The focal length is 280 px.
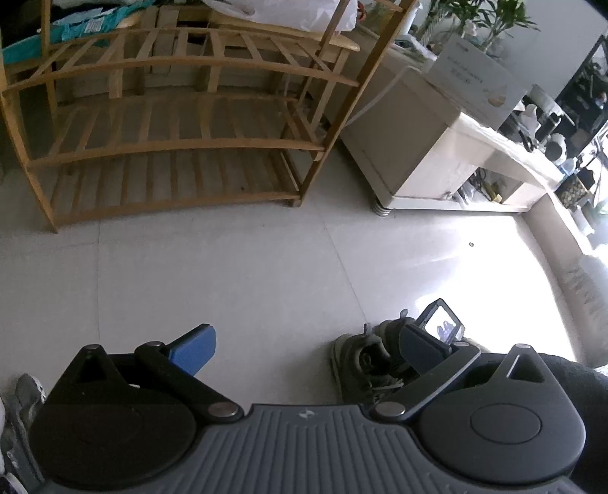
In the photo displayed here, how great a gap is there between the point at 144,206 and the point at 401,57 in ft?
2.867

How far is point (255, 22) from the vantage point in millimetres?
500

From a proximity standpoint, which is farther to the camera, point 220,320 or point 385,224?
point 385,224

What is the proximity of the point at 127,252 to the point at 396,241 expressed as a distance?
0.776 m

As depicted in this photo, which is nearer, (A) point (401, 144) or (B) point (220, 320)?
(B) point (220, 320)

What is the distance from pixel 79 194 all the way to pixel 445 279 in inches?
44.78

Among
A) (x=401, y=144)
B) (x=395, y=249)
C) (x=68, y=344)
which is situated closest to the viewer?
(x=68, y=344)

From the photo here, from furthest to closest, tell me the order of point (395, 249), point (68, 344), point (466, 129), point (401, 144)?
point (395, 249), point (401, 144), point (466, 129), point (68, 344)

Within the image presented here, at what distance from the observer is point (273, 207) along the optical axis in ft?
2.578

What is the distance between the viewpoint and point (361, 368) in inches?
21.07

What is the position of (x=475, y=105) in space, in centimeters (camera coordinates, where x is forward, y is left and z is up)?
(56.7, -44.2, 40.0)

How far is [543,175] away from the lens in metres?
1.045

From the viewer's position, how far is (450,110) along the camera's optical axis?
577 mm

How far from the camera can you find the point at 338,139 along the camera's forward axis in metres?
1.073

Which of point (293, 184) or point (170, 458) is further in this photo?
point (293, 184)

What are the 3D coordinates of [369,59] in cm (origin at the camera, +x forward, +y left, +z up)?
(43.7, -12.1, 38.2)

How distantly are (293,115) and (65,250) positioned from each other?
68.5cm

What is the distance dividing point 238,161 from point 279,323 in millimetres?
490

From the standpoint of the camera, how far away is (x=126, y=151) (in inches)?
17.46

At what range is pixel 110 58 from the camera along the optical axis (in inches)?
11.72

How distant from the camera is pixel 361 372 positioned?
52.5cm

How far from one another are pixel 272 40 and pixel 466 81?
48.9 cm

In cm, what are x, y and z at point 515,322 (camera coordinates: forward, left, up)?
(92.2, -86.6, -26.1)
